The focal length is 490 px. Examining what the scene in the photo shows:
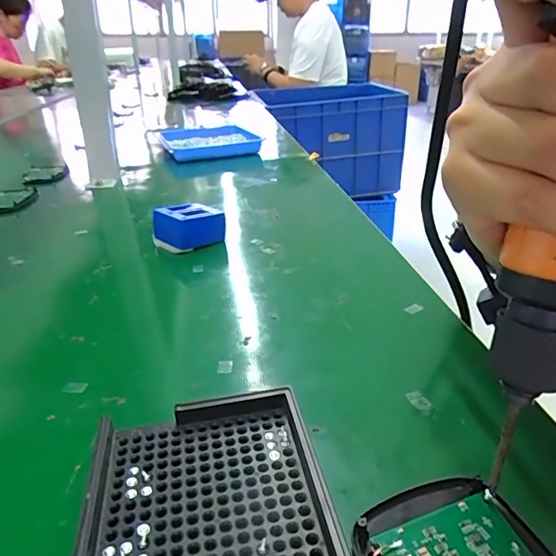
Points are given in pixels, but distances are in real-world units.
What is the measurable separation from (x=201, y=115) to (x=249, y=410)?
5.584ft

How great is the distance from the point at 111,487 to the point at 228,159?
699mm

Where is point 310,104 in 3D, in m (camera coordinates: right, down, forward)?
(0.119, -0.636, 1.778)

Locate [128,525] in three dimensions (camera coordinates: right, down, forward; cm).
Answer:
(-5.7, 9.3, 18.4)

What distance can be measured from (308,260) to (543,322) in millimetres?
276

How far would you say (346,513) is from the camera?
0.651 ft

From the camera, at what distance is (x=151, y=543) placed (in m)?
0.18

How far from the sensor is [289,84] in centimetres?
218.6

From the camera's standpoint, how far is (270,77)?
230.4cm

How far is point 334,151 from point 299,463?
1717 mm

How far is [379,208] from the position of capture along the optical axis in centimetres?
189.3

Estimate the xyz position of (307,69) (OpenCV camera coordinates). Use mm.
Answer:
(131, -934, 2177)

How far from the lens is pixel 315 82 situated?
7.300 ft

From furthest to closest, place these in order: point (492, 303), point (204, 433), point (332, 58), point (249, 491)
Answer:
point (332, 58), point (492, 303), point (204, 433), point (249, 491)

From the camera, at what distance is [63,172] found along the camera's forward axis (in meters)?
0.80

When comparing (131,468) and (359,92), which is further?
(359,92)

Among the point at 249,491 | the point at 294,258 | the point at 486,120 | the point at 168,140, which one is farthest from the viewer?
the point at 168,140

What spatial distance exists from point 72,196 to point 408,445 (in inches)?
27.58

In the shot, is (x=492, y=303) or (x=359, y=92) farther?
(x=359, y=92)

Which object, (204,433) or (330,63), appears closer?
(204,433)

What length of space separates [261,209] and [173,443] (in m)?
0.38

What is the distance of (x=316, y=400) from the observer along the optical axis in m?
0.27

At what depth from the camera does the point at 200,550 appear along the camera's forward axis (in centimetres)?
17.3
